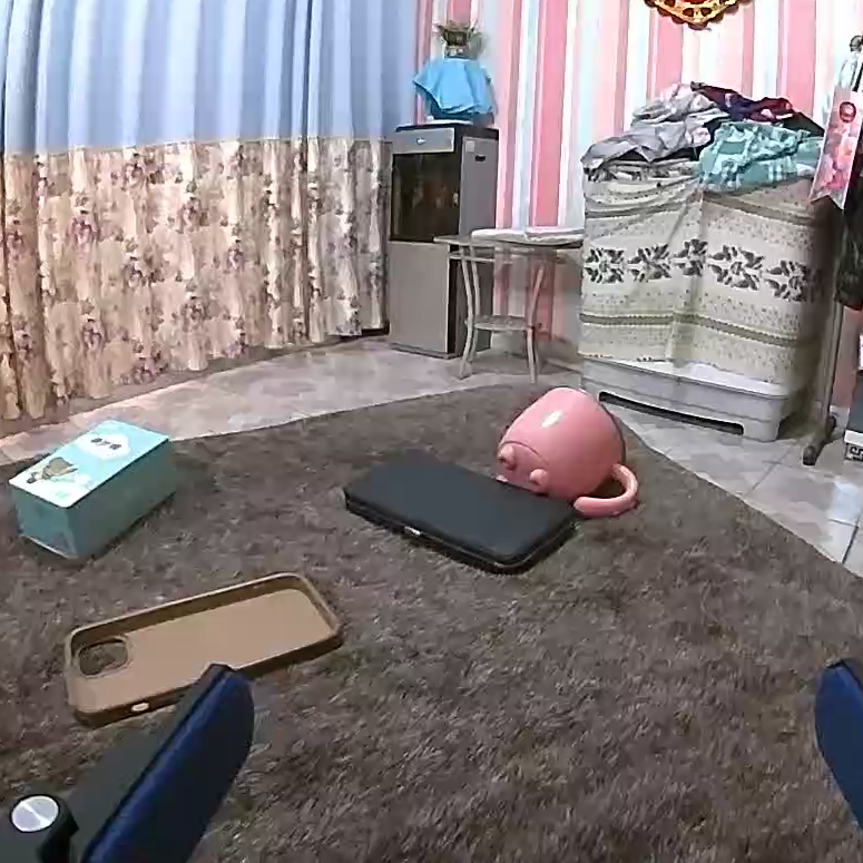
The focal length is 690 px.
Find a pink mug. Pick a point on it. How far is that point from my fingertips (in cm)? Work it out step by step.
Where the fingertips would meet: at (528, 658), depth ≈ 13.1 cm
Pink mug: at (565, 455), depth ≈ 47.4 cm
Forward = object depth − fingertip depth = 47.4 − 13.1 = 34.3 cm
Right of the fingertips ≈ 2.5 cm
Down from the fingertips ≈ -5.1 cm
Straight-line distance = √(forward² + right² + down²) = √(34.3² + 2.5² + (-5.1)²) = 34.8 cm
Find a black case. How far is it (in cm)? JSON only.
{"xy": [459, 511], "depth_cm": 45.6}
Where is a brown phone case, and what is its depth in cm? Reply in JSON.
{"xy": [205, 645], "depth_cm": 33.1}
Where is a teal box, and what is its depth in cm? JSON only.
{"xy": [94, 486], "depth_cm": 38.8}
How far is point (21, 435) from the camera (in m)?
1.924
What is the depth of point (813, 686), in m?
0.322
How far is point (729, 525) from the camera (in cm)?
47.6
